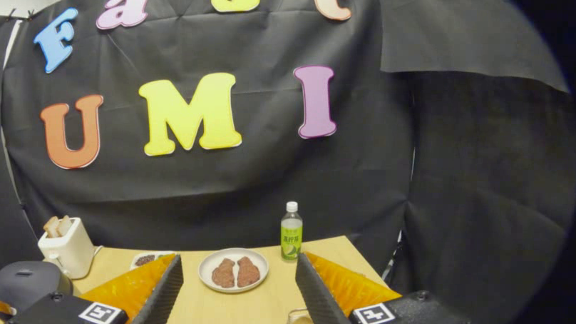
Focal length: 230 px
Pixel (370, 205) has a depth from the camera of 98 cm.
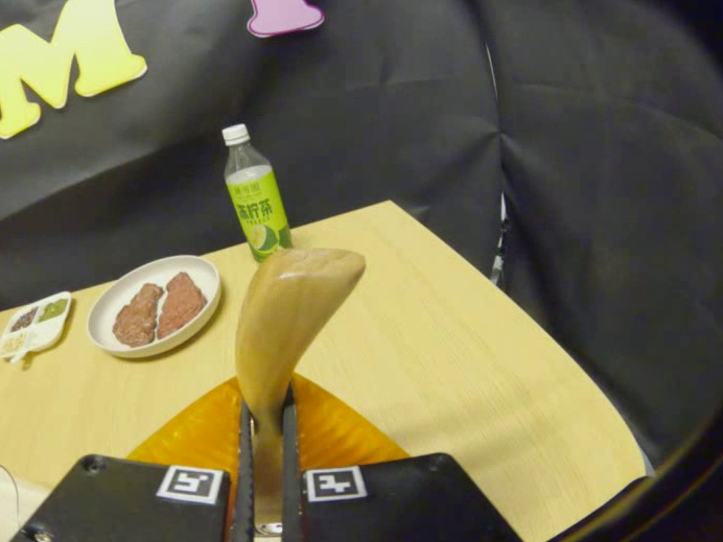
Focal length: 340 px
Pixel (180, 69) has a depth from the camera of 45 cm.
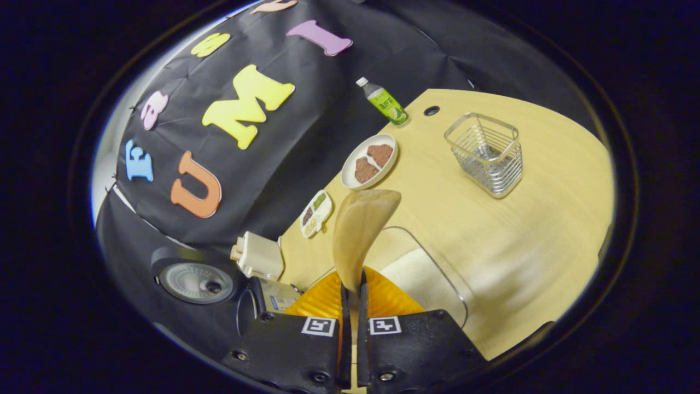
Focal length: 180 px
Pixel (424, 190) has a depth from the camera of 34 cm.
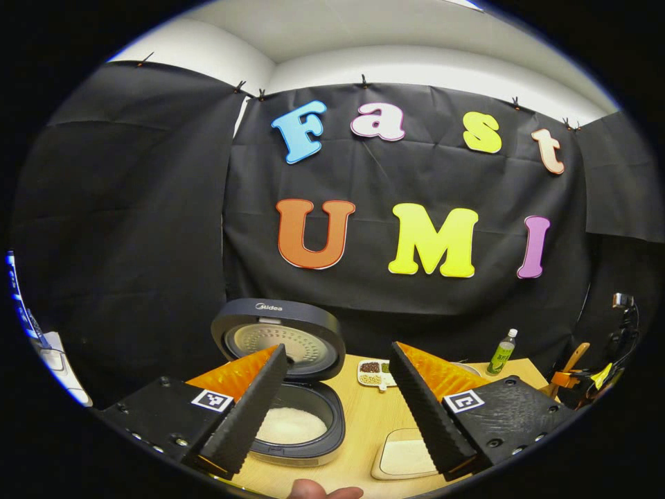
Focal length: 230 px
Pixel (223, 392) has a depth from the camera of 7 cm.
